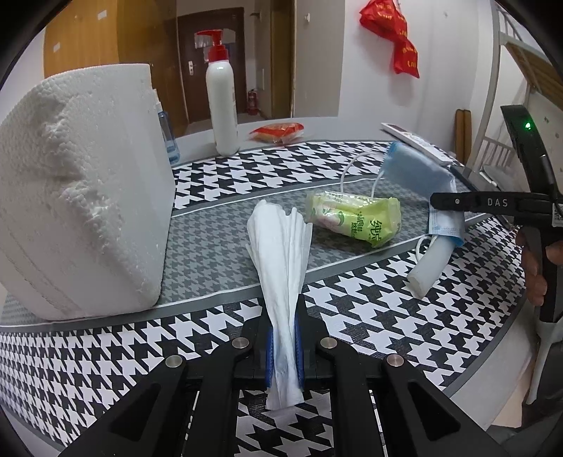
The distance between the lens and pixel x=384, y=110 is 1.178 m.
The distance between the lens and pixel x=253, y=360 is 0.074 m.
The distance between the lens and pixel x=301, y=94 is 1.548 m.
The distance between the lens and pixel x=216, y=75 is 0.207 m.
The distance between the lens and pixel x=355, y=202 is 0.163 m.
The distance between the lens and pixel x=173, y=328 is 0.128 m.
